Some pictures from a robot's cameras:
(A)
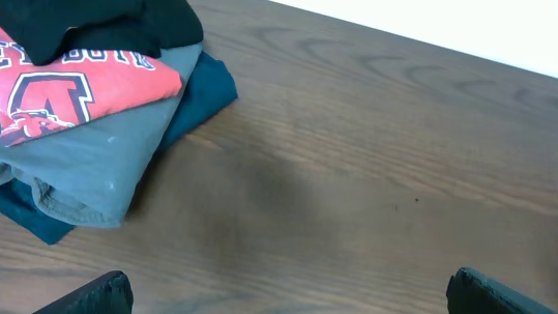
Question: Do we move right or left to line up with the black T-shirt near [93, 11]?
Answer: Left

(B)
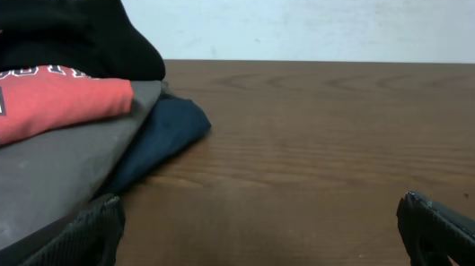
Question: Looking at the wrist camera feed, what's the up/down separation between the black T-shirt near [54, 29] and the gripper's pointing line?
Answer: Up: 22 mm

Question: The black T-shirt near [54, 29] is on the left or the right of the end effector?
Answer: Left

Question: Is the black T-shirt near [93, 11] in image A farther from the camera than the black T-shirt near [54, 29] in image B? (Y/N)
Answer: Y

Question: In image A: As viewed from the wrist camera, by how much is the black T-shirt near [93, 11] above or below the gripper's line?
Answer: Up: 66 mm

